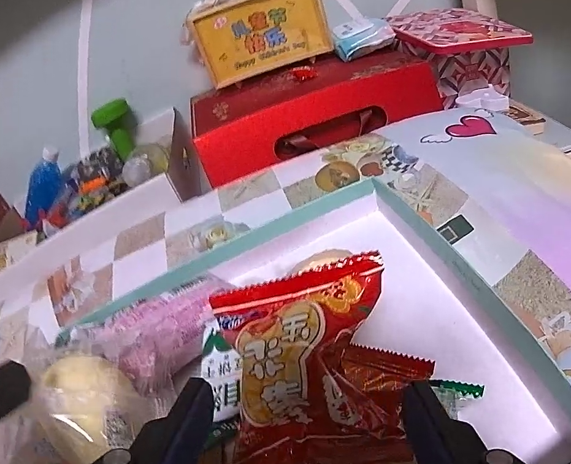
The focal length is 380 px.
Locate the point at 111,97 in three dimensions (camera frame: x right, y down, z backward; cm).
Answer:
(-32.2, -25.9, -62.0)

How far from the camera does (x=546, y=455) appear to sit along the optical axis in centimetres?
11.8

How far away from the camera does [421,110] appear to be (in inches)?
18.75

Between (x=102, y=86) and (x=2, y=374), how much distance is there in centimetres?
63.4

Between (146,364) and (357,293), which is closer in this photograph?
(357,293)

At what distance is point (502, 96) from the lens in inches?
19.39

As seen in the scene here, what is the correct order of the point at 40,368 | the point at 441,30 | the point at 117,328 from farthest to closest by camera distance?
the point at 441,30, the point at 117,328, the point at 40,368

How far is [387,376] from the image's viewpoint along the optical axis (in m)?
0.143

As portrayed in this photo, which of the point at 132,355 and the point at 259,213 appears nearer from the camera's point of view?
the point at 132,355

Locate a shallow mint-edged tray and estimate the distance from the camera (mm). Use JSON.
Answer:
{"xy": [461, 312], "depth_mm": 196}

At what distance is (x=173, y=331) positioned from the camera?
19.5cm

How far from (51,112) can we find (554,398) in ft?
2.629

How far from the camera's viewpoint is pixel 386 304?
219mm

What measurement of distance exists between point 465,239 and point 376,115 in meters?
0.294

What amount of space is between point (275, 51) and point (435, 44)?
0.244 meters

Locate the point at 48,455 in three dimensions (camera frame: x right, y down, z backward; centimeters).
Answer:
(-12.2, 10.5, -13.6)

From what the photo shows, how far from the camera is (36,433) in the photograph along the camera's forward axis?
0.136 meters

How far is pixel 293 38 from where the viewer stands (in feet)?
1.800
